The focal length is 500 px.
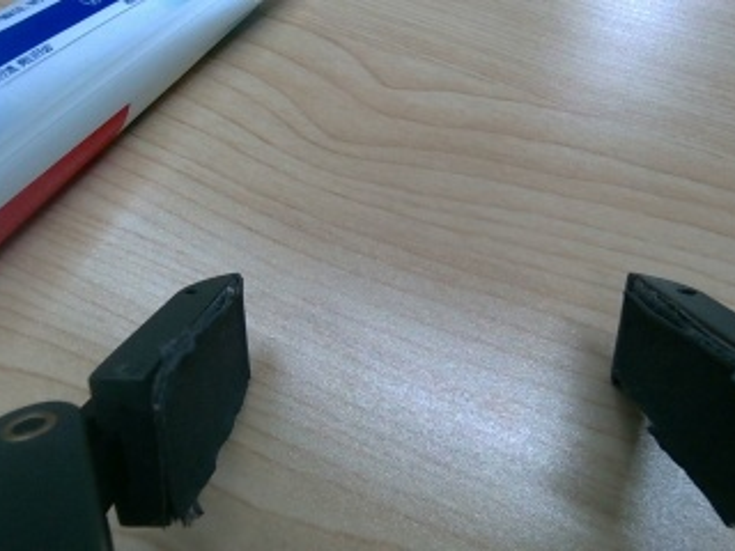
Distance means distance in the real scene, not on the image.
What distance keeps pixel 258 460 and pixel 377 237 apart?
0.185 ft

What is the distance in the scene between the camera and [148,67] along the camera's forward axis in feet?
0.44

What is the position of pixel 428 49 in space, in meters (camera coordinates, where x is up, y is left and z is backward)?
(0.070, -0.019, -0.154)

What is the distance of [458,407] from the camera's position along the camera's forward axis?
0.10m

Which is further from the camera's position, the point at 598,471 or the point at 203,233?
the point at 203,233

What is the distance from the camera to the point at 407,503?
0.09 metres

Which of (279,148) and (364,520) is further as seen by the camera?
(279,148)

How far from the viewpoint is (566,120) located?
0.451 feet

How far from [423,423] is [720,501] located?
0.167ft

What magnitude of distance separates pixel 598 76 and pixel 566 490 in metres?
0.12

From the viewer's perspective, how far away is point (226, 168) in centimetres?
13.4

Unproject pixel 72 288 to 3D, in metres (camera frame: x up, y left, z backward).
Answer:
(-0.003, 0.069, -0.119)

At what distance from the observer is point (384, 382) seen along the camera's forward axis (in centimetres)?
10.5

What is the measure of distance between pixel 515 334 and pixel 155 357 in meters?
0.07

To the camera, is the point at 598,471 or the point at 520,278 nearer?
the point at 598,471

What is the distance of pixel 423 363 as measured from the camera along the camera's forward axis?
107 mm

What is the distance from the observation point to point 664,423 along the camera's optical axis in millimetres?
75

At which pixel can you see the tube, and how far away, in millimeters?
(14, 104), 113 millimeters
